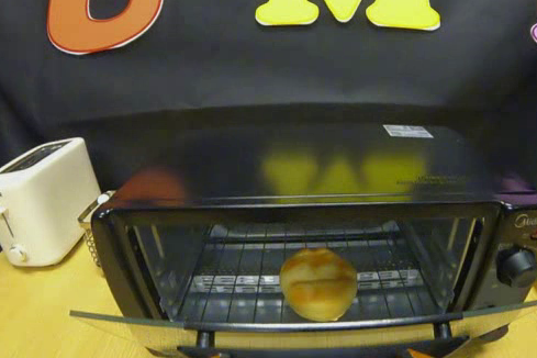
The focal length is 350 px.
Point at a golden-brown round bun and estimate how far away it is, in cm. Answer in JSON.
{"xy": [317, 272], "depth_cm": 28.7}
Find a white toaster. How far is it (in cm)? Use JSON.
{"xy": [40, 190], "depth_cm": 37.8}
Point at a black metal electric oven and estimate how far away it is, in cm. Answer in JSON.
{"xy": [381, 193], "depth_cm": 21.9}
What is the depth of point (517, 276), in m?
0.226
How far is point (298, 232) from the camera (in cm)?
44.9
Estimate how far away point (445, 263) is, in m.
0.290
